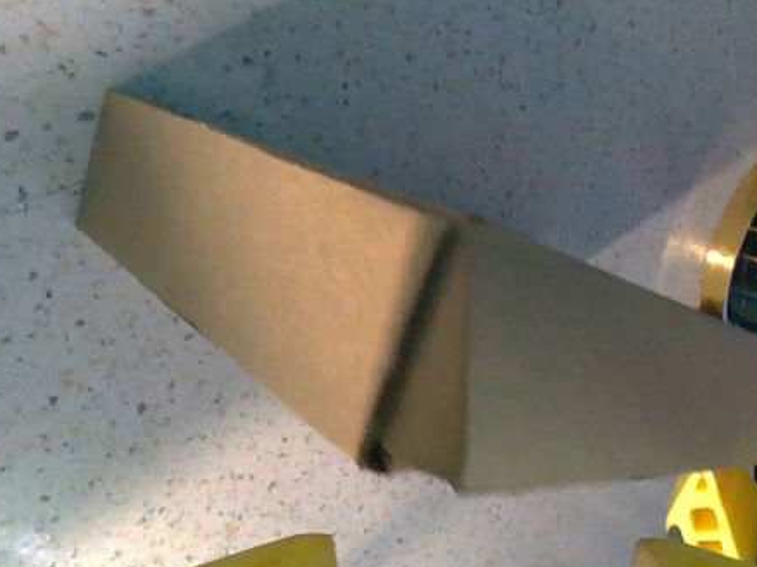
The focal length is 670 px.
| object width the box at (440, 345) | 4.1 centimetres |
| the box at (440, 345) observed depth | 10.0 centimetres |
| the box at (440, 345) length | 21.3 centimetres |
